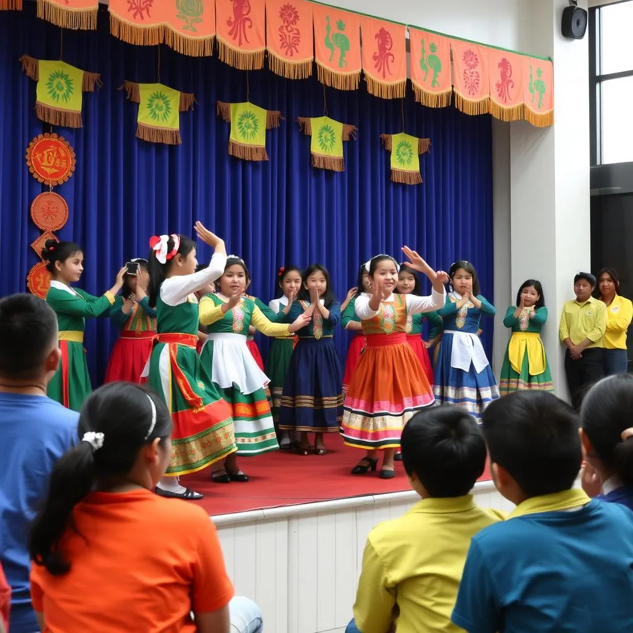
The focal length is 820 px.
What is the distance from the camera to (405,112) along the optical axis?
6750 millimetres

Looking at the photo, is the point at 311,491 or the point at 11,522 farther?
the point at 311,491

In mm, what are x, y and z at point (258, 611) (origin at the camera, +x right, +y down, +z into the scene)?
(-132, 668, 1851)

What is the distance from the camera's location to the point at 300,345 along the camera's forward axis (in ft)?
16.7

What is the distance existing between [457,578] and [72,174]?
4167 mm

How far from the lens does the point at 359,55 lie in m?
5.50

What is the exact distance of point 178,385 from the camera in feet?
11.8

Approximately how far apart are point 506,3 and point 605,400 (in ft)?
19.1

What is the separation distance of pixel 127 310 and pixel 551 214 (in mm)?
3729

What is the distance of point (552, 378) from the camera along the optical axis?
6719 mm

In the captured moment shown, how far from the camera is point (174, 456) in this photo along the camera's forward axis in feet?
11.7

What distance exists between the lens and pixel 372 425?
13.6 ft

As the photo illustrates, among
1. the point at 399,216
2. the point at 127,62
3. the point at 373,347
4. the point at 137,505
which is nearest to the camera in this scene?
the point at 137,505

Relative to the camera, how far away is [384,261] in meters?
4.07

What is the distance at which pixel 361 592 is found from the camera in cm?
155

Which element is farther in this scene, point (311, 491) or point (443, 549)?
point (311, 491)

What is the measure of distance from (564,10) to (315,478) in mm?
4728

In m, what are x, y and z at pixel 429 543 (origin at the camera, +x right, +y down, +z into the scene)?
(0.21, 0.42, 1.51)

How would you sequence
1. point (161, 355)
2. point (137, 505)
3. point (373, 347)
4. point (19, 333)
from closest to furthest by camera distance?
1. point (137, 505)
2. point (19, 333)
3. point (161, 355)
4. point (373, 347)

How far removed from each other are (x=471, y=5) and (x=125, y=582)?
19.6 ft

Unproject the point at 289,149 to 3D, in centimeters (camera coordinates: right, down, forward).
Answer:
(-20, -125, 612)

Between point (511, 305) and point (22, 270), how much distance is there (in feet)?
13.7

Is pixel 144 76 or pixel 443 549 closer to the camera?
pixel 443 549
